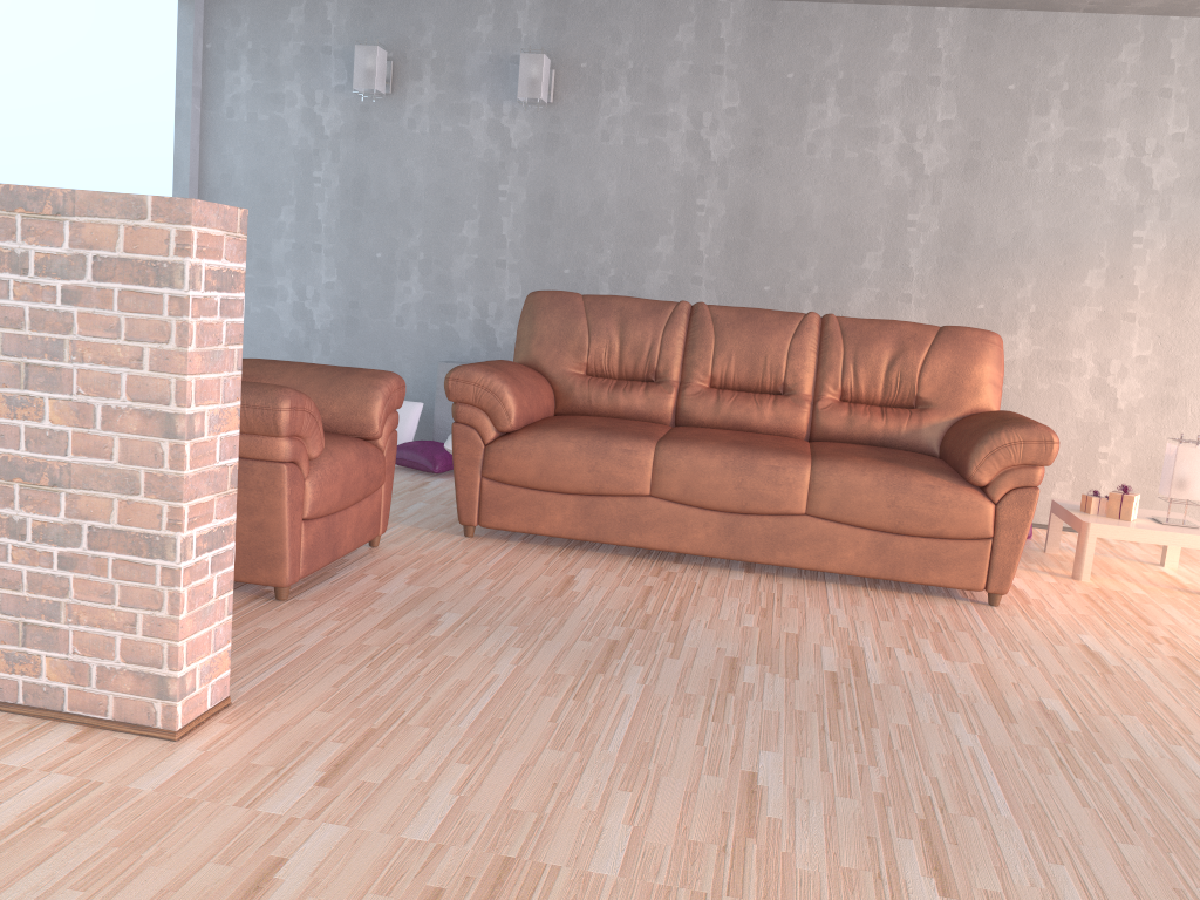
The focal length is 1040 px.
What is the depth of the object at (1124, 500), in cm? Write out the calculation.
Edges: (1122, 483), (1122, 520)
True size ~ 14.9 cm
Apparent size = 520 - 483 = 37 px
Depth = focal length * true size / apparent size = 1040 * 14.9 / 37 = 418.8 cm
